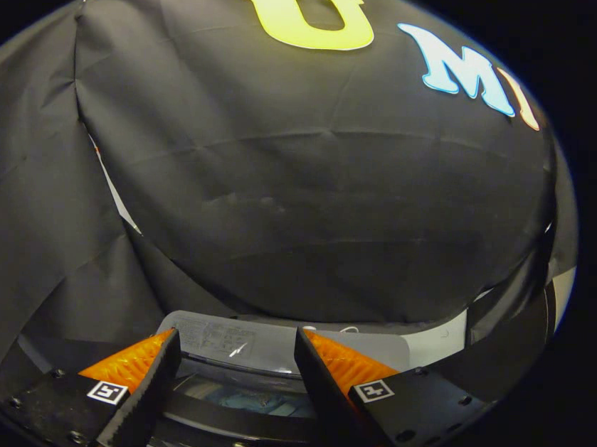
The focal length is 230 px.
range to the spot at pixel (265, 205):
454 millimeters
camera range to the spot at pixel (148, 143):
370 millimeters
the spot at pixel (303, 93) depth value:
342 millimeters
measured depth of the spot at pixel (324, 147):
395 millimeters
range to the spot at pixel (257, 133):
381 millimeters
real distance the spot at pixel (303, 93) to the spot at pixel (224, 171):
231 millimeters
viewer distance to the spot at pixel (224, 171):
417 millimeters
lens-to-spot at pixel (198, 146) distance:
388 millimeters
